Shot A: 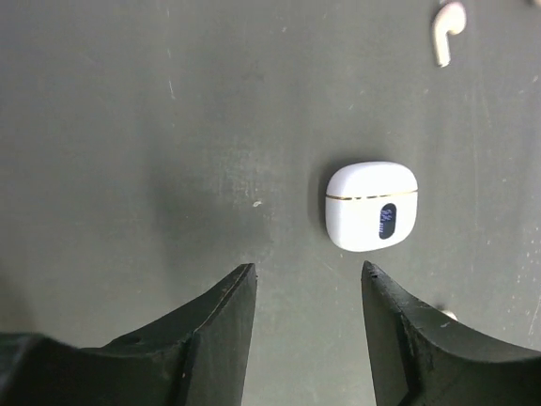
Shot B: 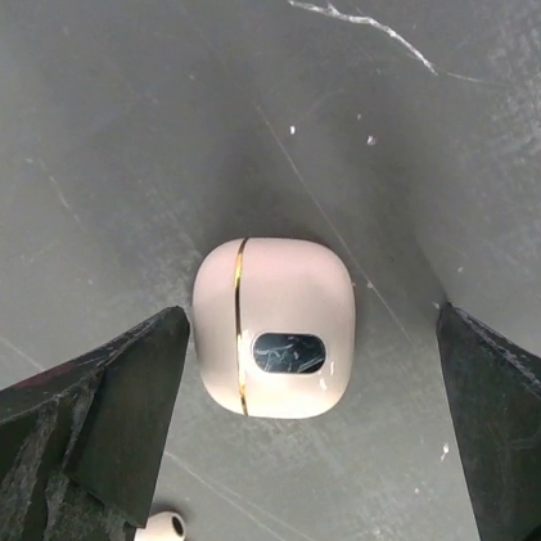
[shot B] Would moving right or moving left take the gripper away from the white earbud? Right
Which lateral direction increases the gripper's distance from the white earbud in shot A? Left
